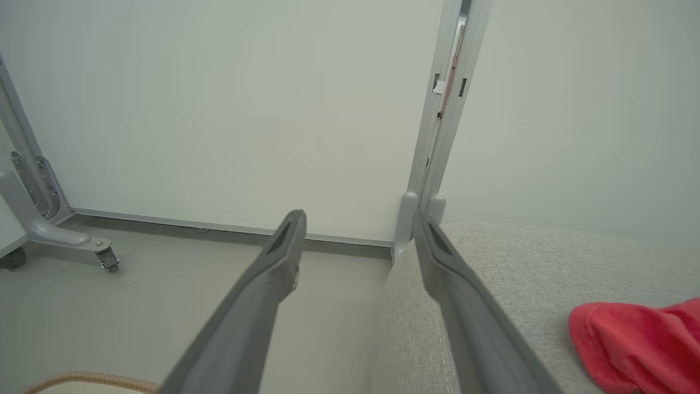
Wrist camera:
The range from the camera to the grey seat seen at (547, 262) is 268 mm.
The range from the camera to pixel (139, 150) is 633 mm.
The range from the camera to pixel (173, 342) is 515 mm.
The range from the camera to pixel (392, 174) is 623 mm.
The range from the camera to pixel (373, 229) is 699 mm.
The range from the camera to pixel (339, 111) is 565 mm.
